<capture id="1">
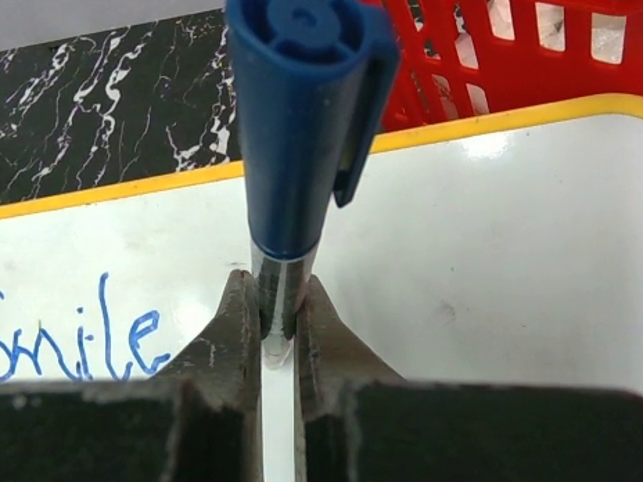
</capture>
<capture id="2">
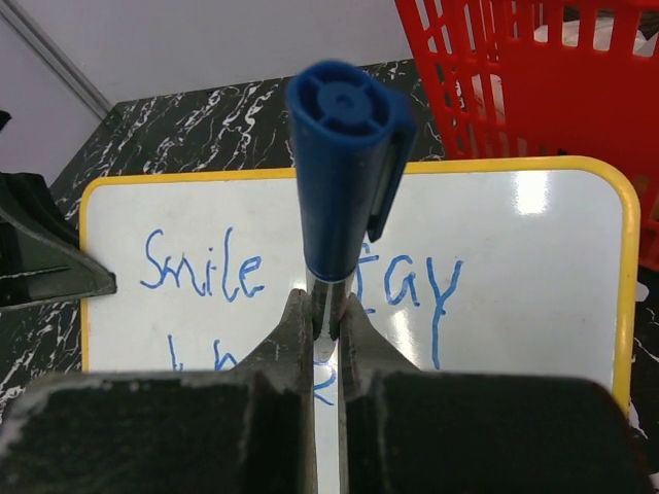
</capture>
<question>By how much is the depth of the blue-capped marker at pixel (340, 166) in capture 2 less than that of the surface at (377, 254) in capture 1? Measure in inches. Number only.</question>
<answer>5.3</answer>
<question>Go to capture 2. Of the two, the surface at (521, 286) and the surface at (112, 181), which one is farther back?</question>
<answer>surface at (112, 181)</answer>
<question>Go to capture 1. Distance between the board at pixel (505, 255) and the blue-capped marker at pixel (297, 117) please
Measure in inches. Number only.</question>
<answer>5.3</answer>
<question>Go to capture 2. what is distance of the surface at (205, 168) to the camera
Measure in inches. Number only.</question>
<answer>23.2</answer>
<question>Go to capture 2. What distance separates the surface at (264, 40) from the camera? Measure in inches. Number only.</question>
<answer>24.3</answer>
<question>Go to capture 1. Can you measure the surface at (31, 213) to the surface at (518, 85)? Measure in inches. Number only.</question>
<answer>8.0</answer>
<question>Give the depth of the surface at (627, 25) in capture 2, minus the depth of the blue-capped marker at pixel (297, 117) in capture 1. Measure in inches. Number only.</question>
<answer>5.1</answer>
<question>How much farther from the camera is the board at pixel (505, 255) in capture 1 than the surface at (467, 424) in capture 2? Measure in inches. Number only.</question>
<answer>5.5</answer>
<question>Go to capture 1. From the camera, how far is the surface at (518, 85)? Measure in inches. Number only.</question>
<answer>7.3</answer>
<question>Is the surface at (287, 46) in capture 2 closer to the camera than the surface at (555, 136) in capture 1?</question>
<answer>no</answer>
